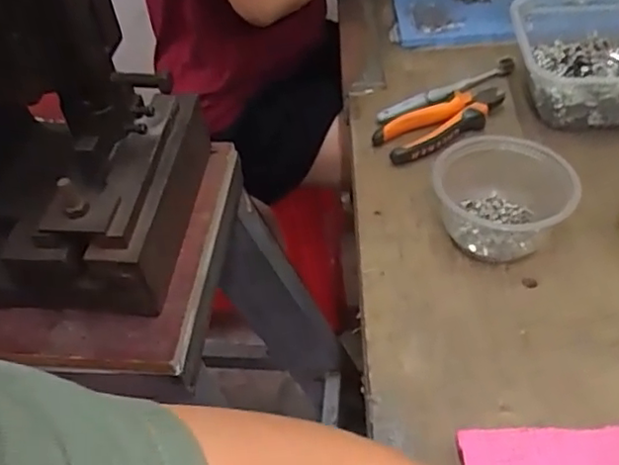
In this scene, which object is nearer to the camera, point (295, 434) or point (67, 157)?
point (295, 434)

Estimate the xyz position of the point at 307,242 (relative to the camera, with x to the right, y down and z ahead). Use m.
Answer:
(-0.006, 0.026, 1.575)

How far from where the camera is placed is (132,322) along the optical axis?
575 millimetres

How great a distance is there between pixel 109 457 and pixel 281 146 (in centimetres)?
74.8

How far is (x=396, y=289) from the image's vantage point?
1.738 ft

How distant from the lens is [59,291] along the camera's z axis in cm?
56.7

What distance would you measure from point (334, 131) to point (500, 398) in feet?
1.711

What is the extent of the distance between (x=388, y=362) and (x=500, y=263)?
13.5cm

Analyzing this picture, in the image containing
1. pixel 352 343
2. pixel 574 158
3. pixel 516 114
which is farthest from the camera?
pixel 352 343

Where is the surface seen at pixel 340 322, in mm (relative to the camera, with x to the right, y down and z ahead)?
(67, 193, 1370)

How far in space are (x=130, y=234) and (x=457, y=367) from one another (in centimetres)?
28.4

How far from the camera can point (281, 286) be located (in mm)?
926

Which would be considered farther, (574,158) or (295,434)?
(574,158)

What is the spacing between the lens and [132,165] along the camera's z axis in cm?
57.9

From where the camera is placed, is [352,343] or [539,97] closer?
[539,97]

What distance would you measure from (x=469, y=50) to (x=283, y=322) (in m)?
0.489

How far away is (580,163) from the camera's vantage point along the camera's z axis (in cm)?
61.0

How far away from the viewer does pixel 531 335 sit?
1.630ft

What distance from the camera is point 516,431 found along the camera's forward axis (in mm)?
424

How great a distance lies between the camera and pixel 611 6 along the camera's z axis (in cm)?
68.8

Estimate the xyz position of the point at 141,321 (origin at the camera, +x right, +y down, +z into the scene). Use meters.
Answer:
(-0.152, 0.080, 0.576)

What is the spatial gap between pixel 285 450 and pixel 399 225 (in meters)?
0.285

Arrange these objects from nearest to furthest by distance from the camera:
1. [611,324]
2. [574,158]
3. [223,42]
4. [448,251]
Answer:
[611,324] < [448,251] < [574,158] < [223,42]
